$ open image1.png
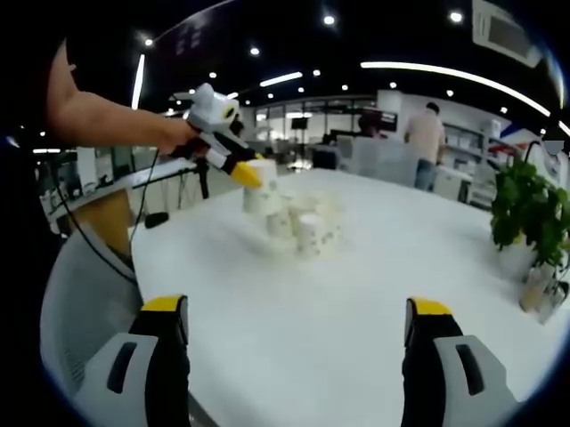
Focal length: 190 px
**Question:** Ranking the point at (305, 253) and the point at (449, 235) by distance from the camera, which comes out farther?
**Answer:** Ranking the point at (305, 253) and the point at (449, 235) by depth, the farther comes out as the point at (449, 235).

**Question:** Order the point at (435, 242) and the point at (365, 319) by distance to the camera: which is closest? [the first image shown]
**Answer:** Comparing the point at (435, 242) and the point at (365, 319), the smaller distance from the camera belongs to the point at (365, 319).

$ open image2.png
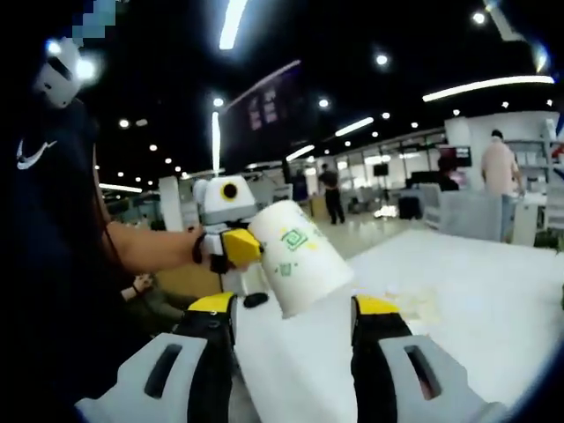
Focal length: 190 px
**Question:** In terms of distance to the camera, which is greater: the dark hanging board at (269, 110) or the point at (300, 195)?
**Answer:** Looking at the dark hanging board at (269, 110) and the point at (300, 195), the one further back is the point at (300, 195).

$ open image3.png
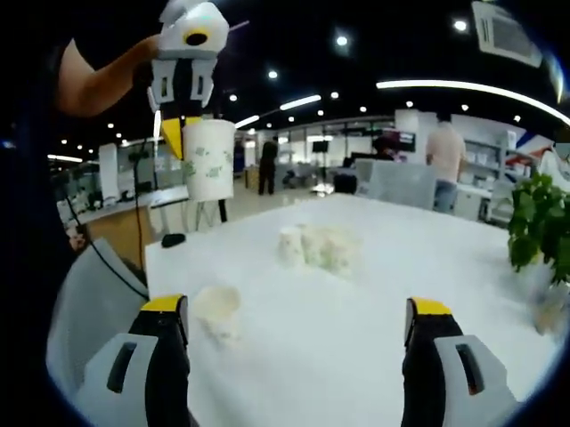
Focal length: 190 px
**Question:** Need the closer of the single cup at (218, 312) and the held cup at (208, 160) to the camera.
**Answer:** Depth-wise, of the single cup at (218, 312) and the held cup at (208, 160), the nearer is the held cup.

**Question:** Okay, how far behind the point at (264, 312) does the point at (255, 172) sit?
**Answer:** The distance from the camera to the point at (255, 172) exceeds that to the point at (264, 312) by 516.9 cm.

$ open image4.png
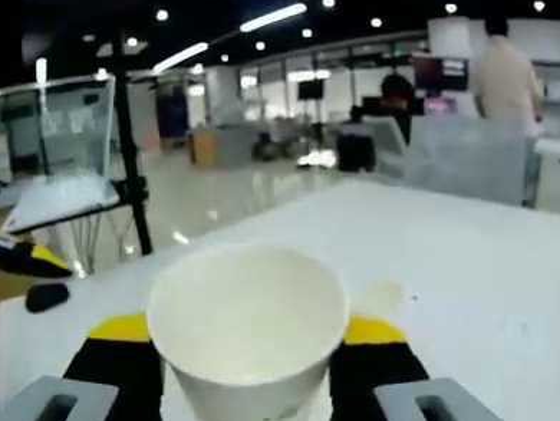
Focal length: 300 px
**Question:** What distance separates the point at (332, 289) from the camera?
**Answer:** Seen from the camera, the point at (332, 289) lies at a depth of 9.9 cm.

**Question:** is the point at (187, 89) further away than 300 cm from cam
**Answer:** Yep

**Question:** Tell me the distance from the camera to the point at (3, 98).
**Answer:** The estimated depth of the point at (3, 98) from the camera is 417.1 cm.

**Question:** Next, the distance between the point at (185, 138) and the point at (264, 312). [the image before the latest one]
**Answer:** The direct distance between the point at (185, 138) and the point at (264, 312) works out to 29.4 cm.

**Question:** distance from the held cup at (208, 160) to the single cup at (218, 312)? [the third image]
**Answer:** Measured in 3D, the distance from the held cup at (208, 160) to the single cup at (218, 312) is 17.8 cm.

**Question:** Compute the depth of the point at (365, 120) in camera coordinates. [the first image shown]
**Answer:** The range from the camera to the point at (365, 120) is 255.5 cm.

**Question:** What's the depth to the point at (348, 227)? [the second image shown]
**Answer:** The camera sees the point at (348, 227) at a depth of 451.2 cm.

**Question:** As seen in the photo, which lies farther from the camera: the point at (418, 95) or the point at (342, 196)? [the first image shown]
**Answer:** In terms of distance to the camera, between the point at (418, 95) and the point at (342, 196) the larger belongs to the point at (418, 95).

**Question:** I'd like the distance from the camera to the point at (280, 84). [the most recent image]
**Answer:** By my estimate, the point at (280, 84) is 569.3 cm from the camera.

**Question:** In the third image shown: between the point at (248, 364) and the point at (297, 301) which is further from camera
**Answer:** Of the pair the point at (248, 364) and the point at (297, 301), the one farther out is the point at (297, 301).

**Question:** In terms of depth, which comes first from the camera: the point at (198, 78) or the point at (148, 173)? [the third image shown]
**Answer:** Between the point at (148, 173) and the point at (198, 78), the nearer to the camera turns out to be the point at (198, 78).

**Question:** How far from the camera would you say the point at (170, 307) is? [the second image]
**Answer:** The distance between the lens and the point at (170, 307) is 82.3 cm.

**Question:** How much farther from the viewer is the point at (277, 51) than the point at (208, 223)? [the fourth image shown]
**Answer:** The point at (277, 51) is farther from the camera than the point at (208, 223) by 253.2 cm.

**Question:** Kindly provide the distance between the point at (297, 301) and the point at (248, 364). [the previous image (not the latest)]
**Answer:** Taking depth into account, the point at (297, 301) and the point at (248, 364) are 15.9 cm apart.

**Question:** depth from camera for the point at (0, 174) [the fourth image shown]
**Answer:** The point at (0, 174) has a depth from the camera of 456.2 cm.

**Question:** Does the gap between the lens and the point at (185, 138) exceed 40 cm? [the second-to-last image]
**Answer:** Nope

